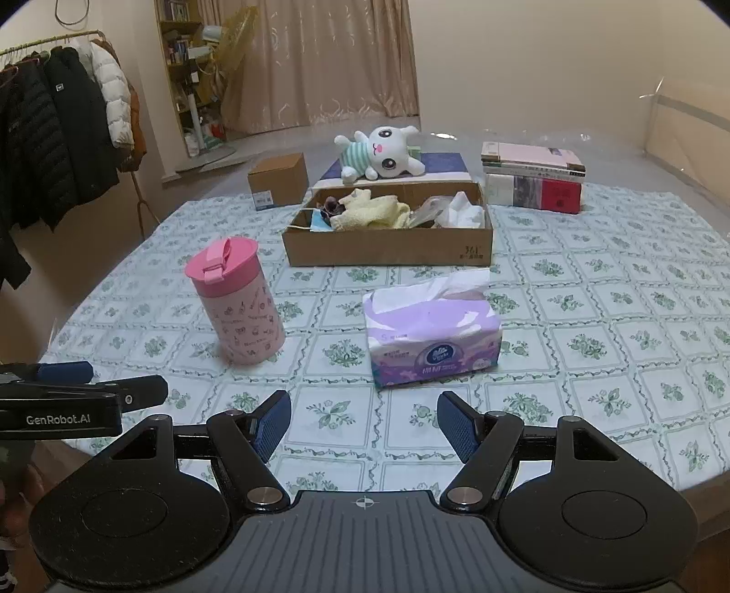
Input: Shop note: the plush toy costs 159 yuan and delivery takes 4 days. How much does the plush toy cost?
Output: 159 yuan
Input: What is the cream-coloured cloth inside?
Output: It is in the open cardboard box.
Input: Camera-to-yellow cloth at (374,215) range?
Output: About 512 mm.
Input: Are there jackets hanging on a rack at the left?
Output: Yes, there are.
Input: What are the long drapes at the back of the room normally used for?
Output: Curtains are used to cover a window and block light or give privacy.
